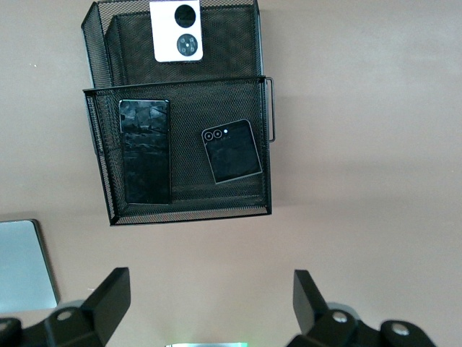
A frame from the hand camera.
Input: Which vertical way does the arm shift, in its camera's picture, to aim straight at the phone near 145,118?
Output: up
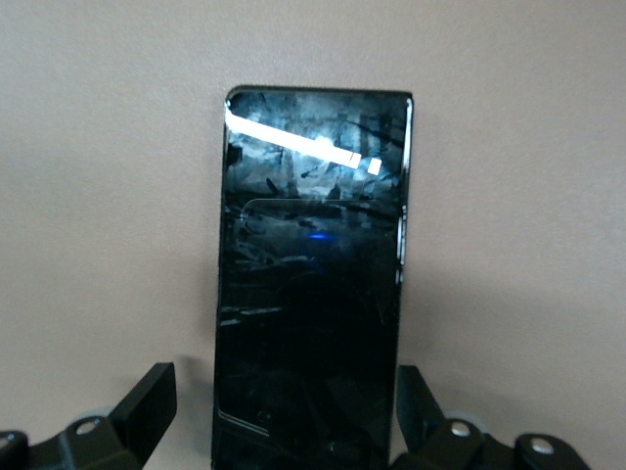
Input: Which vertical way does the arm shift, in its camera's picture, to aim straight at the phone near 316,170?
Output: up
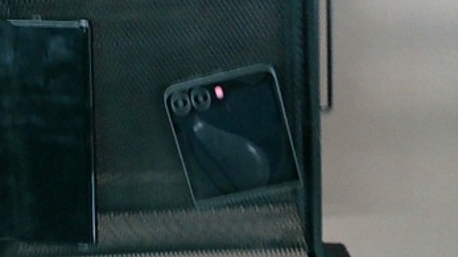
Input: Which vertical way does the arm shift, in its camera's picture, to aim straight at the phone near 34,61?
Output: up
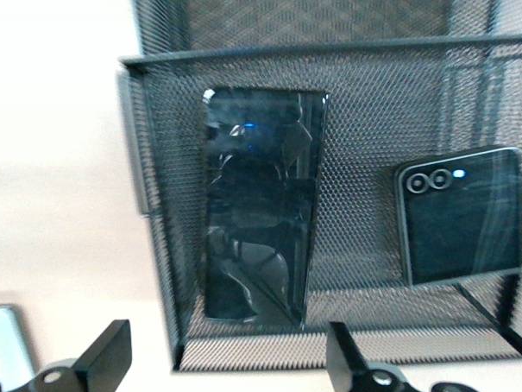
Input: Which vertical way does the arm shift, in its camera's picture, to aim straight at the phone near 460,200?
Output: up
